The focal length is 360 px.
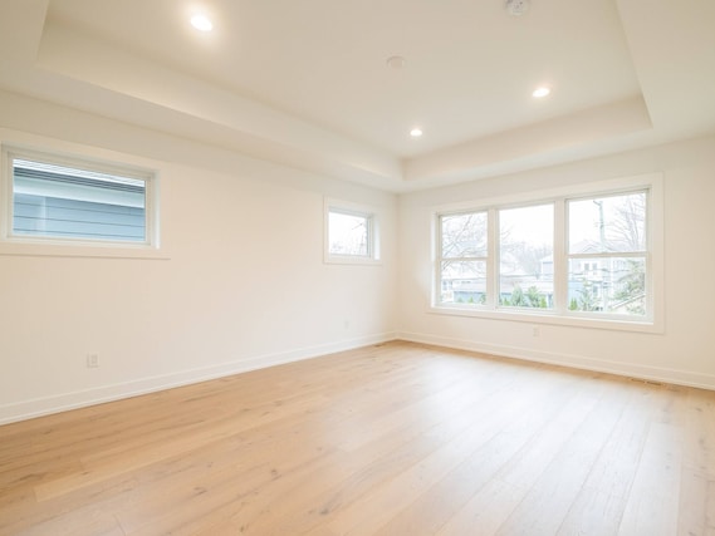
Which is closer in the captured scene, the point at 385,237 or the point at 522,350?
the point at 522,350

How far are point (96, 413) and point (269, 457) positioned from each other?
167 cm

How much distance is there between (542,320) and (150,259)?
430 centimetres

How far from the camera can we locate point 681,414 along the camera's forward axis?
104 inches

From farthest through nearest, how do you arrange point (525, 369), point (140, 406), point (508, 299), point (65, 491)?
point (508, 299) → point (525, 369) → point (140, 406) → point (65, 491)

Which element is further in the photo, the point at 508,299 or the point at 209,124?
the point at 508,299

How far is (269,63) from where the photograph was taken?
279 centimetres

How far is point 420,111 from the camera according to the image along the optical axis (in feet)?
11.6

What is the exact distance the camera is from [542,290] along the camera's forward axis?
14.5 feet

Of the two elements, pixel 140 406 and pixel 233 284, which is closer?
pixel 140 406

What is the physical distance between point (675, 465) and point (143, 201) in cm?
447

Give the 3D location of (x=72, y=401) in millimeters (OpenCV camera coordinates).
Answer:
(-2268, 1062, 2964)

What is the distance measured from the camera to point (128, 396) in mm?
3212

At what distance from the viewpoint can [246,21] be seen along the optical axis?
7.66 ft

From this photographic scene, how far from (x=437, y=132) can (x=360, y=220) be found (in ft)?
6.10

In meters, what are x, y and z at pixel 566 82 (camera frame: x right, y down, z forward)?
(1.74, -1.55, 2.92)

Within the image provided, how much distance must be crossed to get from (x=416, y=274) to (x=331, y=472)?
4.00 m

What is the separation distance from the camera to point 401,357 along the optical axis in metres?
4.58

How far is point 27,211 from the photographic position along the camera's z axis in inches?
115

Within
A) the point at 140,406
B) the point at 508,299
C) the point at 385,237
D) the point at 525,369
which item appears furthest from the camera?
the point at 385,237

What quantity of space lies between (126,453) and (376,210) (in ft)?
13.9

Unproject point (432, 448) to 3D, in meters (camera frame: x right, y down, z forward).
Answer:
(0.47, 1.11, 2.19)

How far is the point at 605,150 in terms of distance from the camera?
3.64 meters
